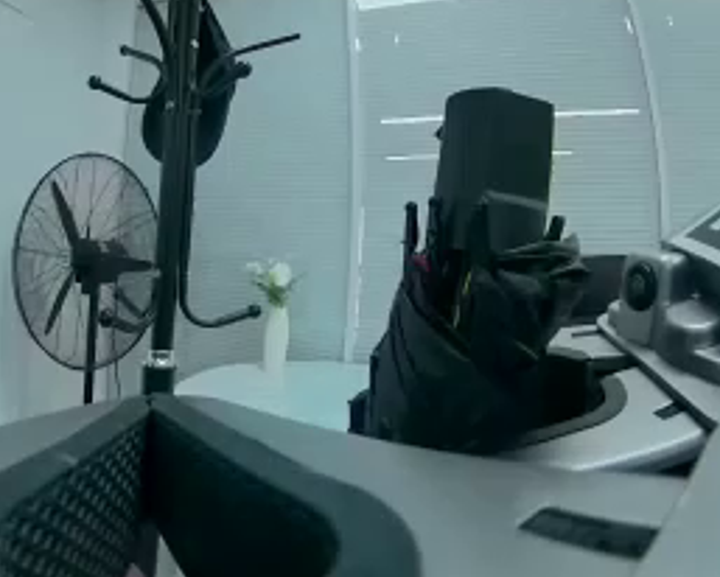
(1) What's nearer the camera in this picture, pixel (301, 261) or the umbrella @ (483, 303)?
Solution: umbrella @ (483, 303)
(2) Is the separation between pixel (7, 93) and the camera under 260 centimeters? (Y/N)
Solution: Y
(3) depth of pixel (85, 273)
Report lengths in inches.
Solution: 51
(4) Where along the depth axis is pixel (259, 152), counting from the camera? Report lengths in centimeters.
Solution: 170
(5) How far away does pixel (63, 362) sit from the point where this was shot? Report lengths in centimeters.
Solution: 129
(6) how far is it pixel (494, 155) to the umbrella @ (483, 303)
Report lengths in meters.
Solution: 0.04
